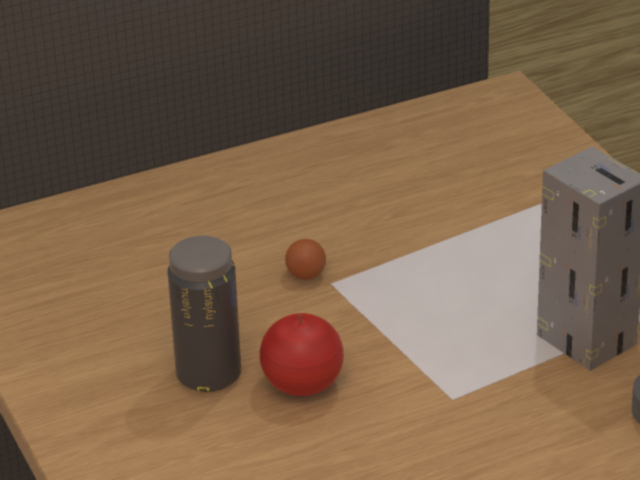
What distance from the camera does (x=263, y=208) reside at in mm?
2388

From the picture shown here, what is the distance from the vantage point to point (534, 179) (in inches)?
95.28

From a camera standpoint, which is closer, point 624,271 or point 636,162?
point 624,271

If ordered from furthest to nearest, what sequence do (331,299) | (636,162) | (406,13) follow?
(636,162) > (406,13) > (331,299)

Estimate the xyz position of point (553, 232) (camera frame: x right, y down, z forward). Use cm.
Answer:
(22.5, -0.7, 209.9)

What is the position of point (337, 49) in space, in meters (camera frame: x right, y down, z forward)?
(0.021, -0.228, 2.606)

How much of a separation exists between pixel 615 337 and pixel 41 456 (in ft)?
1.868

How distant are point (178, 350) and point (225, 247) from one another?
0.383ft

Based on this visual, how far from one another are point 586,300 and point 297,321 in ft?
0.915

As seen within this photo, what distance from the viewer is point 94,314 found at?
7.344 feet

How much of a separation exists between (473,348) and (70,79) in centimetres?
60.0

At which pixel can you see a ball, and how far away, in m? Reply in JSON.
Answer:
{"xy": [305, 259], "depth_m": 2.250}

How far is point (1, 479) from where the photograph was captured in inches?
107.65

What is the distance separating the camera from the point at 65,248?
7.663 ft

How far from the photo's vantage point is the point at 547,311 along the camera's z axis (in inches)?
84.93

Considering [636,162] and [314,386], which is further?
[636,162]

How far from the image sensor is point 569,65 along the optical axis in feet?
13.806

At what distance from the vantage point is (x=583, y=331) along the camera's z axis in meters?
2.122
